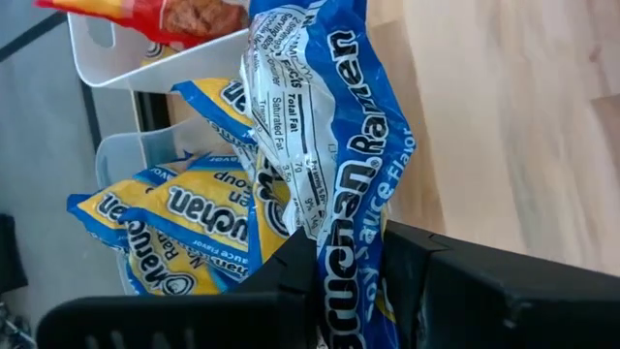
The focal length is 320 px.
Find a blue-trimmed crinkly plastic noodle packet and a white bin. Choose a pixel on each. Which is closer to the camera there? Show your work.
Blue-trimmed crinkly plastic noodle packet: pixel (334, 137), depth ≈ 8.2 cm
White bin: pixel (108, 68), depth ≈ 24.9 cm
Depths: 8.2 < 24.9
Closer: blue-trimmed crinkly plastic noodle packet
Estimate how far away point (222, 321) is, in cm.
3.5
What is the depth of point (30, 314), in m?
1.87
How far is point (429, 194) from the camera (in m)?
0.22
